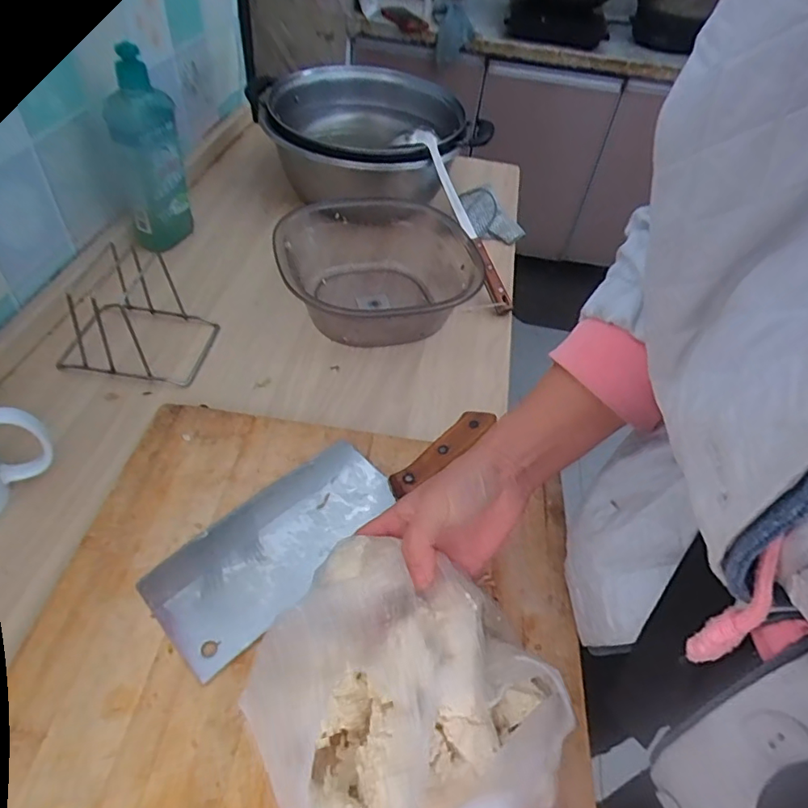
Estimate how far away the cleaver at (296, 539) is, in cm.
42.4
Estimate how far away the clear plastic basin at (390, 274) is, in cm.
62.1
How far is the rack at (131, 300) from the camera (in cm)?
53.1
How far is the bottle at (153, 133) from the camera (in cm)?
62.1
